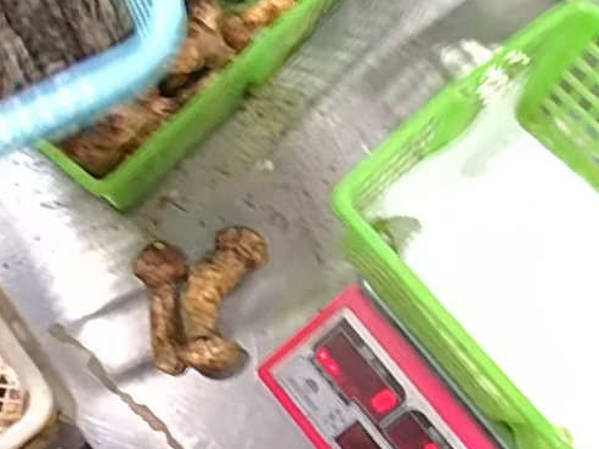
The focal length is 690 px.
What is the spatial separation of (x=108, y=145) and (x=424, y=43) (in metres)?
0.321

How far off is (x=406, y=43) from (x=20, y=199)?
0.370 meters

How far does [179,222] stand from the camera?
1.895 feet

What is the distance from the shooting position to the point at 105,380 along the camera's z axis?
528 mm

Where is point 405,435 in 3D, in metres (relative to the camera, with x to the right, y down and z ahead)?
(0.074, 0.147, 0.485)

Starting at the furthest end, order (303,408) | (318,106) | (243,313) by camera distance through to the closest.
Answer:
1. (318,106)
2. (243,313)
3. (303,408)

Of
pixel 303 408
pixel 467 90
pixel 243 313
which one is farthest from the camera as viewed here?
pixel 243 313

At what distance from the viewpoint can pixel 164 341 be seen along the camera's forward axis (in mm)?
522

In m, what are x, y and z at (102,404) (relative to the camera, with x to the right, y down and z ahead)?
(-0.151, 0.138, 0.522)

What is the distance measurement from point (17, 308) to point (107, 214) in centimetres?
10.4

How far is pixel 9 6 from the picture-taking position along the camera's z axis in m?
0.362

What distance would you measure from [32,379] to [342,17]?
0.409 meters

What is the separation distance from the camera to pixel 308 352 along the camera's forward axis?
50.2 centimetres

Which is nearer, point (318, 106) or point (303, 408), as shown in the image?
point (303, 408)

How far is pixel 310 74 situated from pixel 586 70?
24.5 centimetres

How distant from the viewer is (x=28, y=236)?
1.824 feet

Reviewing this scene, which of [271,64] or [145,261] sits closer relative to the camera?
[145,261]

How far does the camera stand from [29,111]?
0.945 ft

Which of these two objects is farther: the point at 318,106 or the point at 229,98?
the point at 318,106

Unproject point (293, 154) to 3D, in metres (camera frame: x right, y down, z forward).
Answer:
(-0.006, -0.061, 0.604)

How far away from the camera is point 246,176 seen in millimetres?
595

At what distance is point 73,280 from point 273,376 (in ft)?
0.601

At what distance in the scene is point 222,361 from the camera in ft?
1.670
